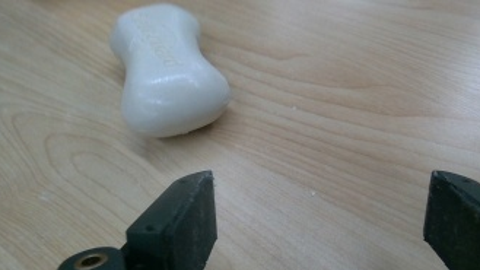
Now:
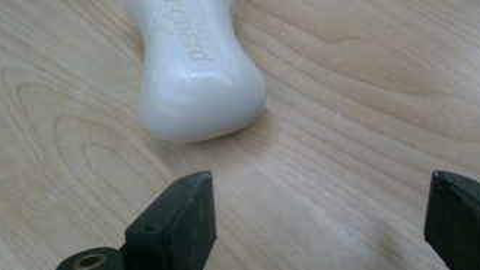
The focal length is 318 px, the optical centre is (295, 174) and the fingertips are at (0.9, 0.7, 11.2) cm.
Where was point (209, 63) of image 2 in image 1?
[180, 68]
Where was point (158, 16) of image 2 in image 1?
[137, 41]
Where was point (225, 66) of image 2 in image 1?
[193, 69]
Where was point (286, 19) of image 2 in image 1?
[244, 47]
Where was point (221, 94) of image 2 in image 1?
[191, 89]
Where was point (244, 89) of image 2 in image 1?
[210, 85]
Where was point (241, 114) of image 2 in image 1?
[210, 107]
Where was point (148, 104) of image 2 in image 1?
[129, 102]
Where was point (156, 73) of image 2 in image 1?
[136, 78]
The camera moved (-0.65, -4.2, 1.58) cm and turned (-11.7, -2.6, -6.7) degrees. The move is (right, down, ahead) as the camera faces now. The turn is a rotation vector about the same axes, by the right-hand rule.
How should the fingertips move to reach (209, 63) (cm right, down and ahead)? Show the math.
Match in image 1: (180, 68)
Lens distortion: small
With the camera's turn undone = (180, 68) rotated by (11.7, 2.6, 6.7) degrees = (204, -22)
Shift in y = -22 - 63 = -85 px
Pixels from centre = -22 - 174 = -196 px
Depth = (focal length * move down - pixels from centre * move ahead) / shift = (318 * (-4.2) - (-196) * 1.58) / (-85) = (-1335.6 - (-309.68)) / (-85) = -1025.92 / (-85) = 12.1 cm
Right of the camera = (x - centre x) * depth / focal length = (209 - 295) * 12.1 / 318 = -3.3 cm
Down from the camera = (y - centre y) * depth / focal length = (63 - 174) * 12.1 / 318 = -4.2 cm
Offset = (right, down, depth) - fingertips = (-3.3, -4.2, 12.1) - (0.9, 0.7, 11.2) = (-4.2, -4.9, 0.9) cm
Between the fingers? no
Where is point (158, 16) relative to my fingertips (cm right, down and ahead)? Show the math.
Match in image 1: (137, 41)
Lens distortion: small
With the camera's turn undone = (137, 41) rotated by (11.7, 2.6, 6.7) degrees = (159, -59)
Shift in y = -59 - 16 = -75 px
Pixels from centre = -59 - 174 = -233 px
Depth = (focal length * move down - pixels from centre * move ahead) / shift = (318 * (-4.2) - (-233) * 1.58) / (-75) = (-1335.6 - (-368.14)) / (-75) = -967.46 / (-75) = 12.9 cm
Right of the camera = (x - centre x) * depth / focal length = (158 - 295) * 12.9 / 318 = -5.6 cm
Down from the camera = (y - centre y) * depth / focal length = (16 - 174) * 12.9 / 318 = -6.4 cm
Offset = (right, down, depth) - fingertips = (-5.6, -6.4, 12.9) - (0.9, 0.7, 11.2) = (-6.5, -7.1, 1.7) cm
Between the fingers? no
